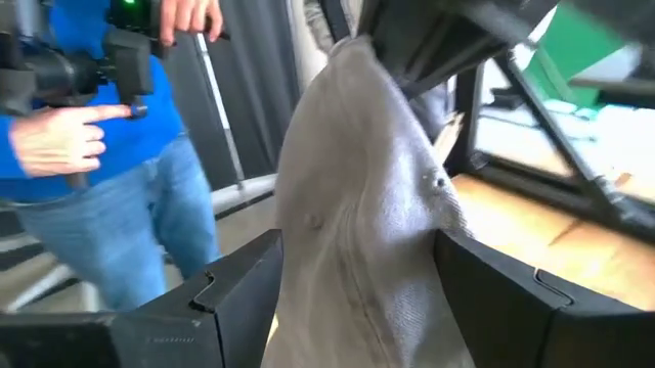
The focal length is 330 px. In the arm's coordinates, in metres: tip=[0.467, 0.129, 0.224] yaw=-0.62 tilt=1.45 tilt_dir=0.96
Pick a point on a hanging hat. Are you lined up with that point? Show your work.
Hanging hat: at (357, 204)
Going straight down, the gripper lands at: (365, 240)
Gap right in the image ≈ -0.001 m
Gap up in the image ≈ 0.012 m
Image right, in the arm's axes = (cos(yaw), sin(yaw)) = (cos(-0.62), sin(-0.62)) = (0.814, -0.581)
Image up, in the arm's axes = (-sin(yaw), cos(yaw)) = (0.581, 0.814)
Move = gap right × image right + gap up × image up = -0.001 × (0.814, -0.581) + 0.012 × (0.581, 0.814) = (0.006, 0.010) m
New position = tip + move = (0.467, 0.129) + (0.006, 0.010) = (0.473, 0.139) m
Length of the move = √(0.006² + 0.010²) = 0.012 m
Lined up (within 0.02 m)? 0.012 < 0.02, so yes
